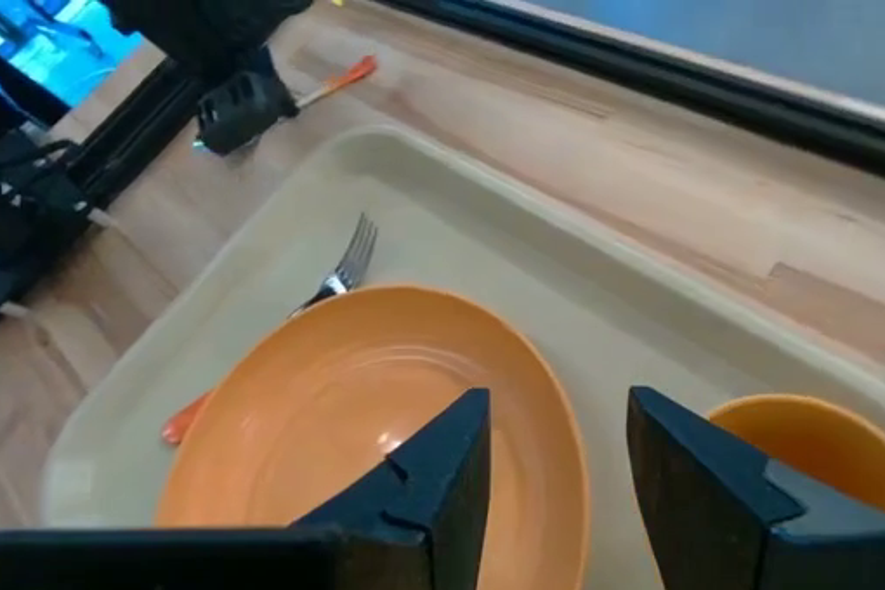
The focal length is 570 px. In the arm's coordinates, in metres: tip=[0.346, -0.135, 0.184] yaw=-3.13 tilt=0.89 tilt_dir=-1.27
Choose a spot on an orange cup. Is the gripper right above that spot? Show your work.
Orange cup: at (816, 455)
Where the gripper would land: (665, 527)
Gap right in the image ≈ 0.059 m
Gap up in the image ≈ 0.011 m
Image right, in the arm's axes = (cos(yaw), sin(yaw)) = (cos(-3.13), sin(-3.13)) = (-1.000, -0.012)
Image up, in the arm's axes = (-sin(yaw), cos(yaw)) = (0.012, -1.000)
Move = gap right × image right + gap up × image up = 0.059 × (-1.000, -0.012) + 0.011 × (0.012, -1.000) = (-0.059, -0.012) m
Goal = tip + move = (0.346, -0.135) + (-0.059, -0.012) = (0.287, -0.147) m
Length of the move = √((-0.059)² + (-0.012)²) = 0.060 m
Lined up (within 0.02 m)? 0.060 ≥ 0.02, so no
